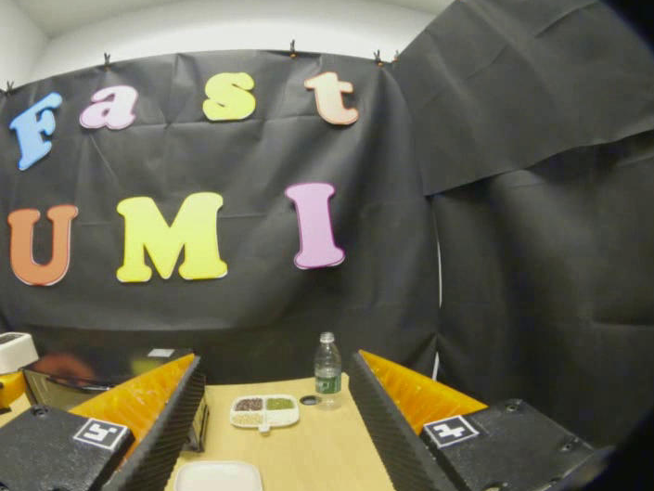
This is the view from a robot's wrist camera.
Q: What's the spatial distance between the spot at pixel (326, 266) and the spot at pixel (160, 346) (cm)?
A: About 62.7 centimetres apart.
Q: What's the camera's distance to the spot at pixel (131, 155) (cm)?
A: I'd say 82.6 centimetres.
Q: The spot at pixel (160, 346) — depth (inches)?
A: Around 31.0 inches.
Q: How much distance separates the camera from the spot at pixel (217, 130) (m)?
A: Looks like 0.947 metres.
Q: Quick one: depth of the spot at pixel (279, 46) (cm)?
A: Somewhere near 106.2 centimetres.
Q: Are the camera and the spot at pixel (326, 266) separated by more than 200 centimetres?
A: no
